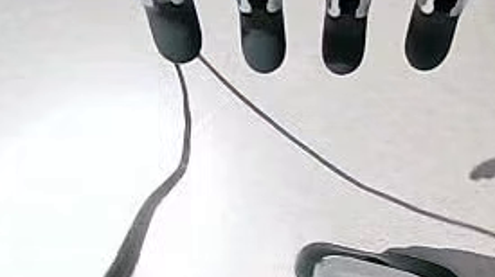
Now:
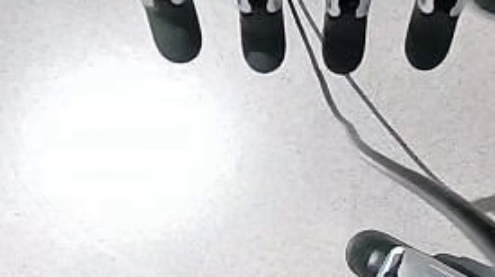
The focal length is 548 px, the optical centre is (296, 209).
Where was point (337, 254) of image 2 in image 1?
[288, 276]
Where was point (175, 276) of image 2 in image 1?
out of view
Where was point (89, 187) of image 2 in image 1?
[26, 271]
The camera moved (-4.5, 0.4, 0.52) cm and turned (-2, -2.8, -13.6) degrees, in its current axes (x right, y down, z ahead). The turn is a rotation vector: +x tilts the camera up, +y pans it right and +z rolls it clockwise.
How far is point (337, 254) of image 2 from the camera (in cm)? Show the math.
Same point in image 1: (288, 276)
Lens distortion: small
Corrected for the turn = (288, 276) rotated by (2, 2.8, 13.6) degrees = (301, 256)
Parallax in x = 301 − 337 = -36 px
Pixels from centre = 301 − 296 = 5 px
Depth = (focal length × move right − pixels from centre × move ahead) / parallax = (548 × (-4.5) − 5 × 0.52) / (-36) = (-2466 − 2.6) / (-36) = -2468.6 / (-36) = 68.6 cm
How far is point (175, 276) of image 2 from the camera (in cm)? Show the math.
Same point in image 1: out of view, so can't triangulate
Estimated depth ≈ 68.5 cm
